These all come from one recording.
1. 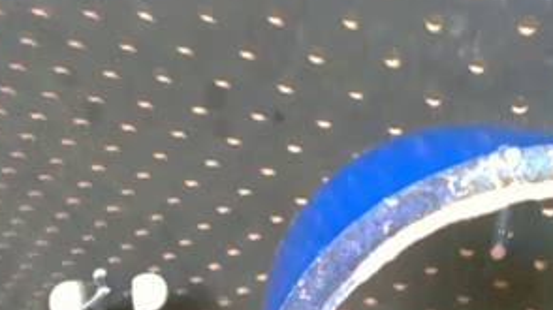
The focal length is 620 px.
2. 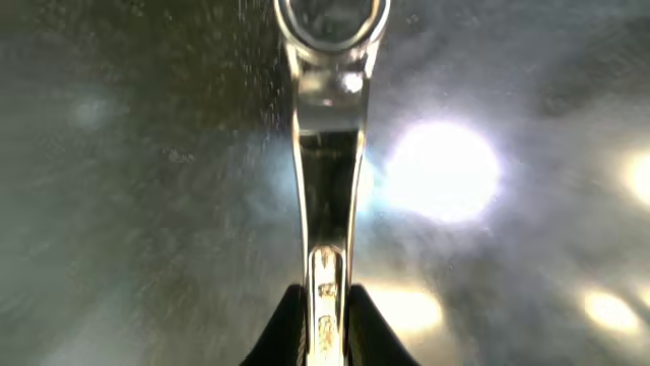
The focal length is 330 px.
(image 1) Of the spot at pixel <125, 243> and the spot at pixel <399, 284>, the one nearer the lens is the spot at pixel <399, 284>.
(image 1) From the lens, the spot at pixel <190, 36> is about 23.2 cm away.
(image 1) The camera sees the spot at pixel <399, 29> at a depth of 19.9 cm.
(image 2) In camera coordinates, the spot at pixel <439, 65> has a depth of 16.2 cm.
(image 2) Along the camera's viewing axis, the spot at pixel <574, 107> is 17.1 cm out.
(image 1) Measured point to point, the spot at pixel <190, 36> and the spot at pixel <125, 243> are 13.5 cm apart.
